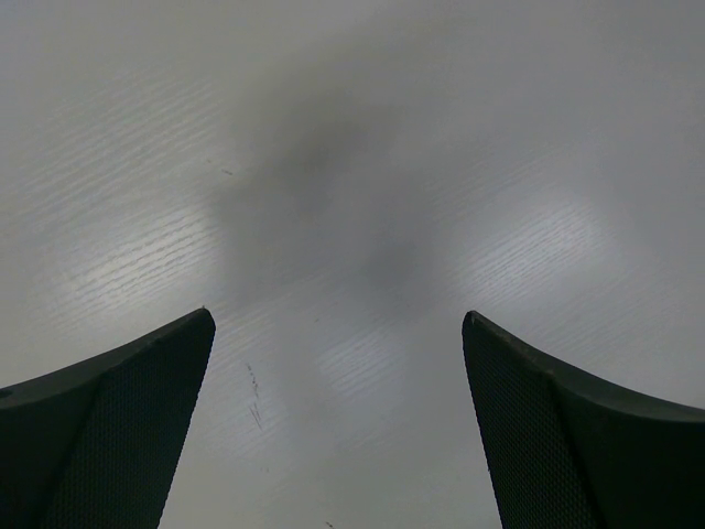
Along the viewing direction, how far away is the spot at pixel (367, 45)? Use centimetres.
25 centimetres
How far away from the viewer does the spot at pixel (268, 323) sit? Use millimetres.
270 millimetres
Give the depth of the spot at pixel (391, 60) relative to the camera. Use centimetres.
25 centimetres
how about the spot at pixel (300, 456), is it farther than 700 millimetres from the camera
no
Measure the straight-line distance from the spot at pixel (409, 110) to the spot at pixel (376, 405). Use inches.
8 inches
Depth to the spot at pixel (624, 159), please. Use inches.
12 inches
